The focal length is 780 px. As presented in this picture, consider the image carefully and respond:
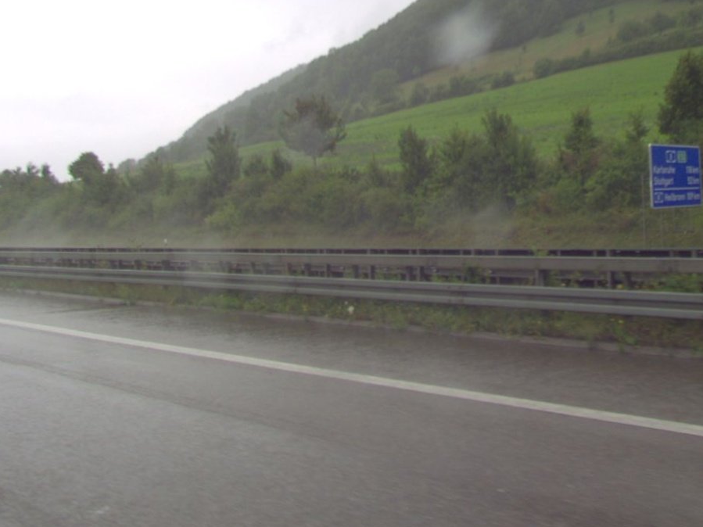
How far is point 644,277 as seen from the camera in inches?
470

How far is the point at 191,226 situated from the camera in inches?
2563

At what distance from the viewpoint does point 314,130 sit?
60.4m

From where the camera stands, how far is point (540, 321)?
36.0ft

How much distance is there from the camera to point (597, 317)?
10652 mm

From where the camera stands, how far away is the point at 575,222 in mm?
36552

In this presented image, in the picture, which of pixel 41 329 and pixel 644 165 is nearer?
pixel 41 329

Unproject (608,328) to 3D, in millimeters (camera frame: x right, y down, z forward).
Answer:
(3409, 840, 10142)

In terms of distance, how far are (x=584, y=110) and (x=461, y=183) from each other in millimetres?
7591

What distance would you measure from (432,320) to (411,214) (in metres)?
32.4

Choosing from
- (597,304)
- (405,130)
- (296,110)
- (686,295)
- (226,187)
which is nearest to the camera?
(686,295)

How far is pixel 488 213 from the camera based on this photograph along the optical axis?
41226 mm

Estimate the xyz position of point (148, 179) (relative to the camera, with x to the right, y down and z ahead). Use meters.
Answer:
(-19.66, -8.07, 77.72)

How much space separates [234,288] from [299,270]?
2114 mm

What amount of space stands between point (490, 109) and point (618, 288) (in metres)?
32.9

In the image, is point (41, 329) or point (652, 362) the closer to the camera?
point (652, 362)

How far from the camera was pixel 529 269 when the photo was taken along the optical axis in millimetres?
11134

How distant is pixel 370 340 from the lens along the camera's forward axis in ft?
44.0

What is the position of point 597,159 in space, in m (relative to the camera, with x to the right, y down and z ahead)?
(12.34, -5.08, 38.17)

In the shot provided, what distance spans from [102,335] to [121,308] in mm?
6769

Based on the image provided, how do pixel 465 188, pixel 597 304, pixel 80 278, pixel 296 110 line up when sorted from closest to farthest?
pixel 597 304 < pixel 80 278 < pixel 465 188 < pixel 296 110

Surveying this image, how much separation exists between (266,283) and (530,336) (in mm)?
6130
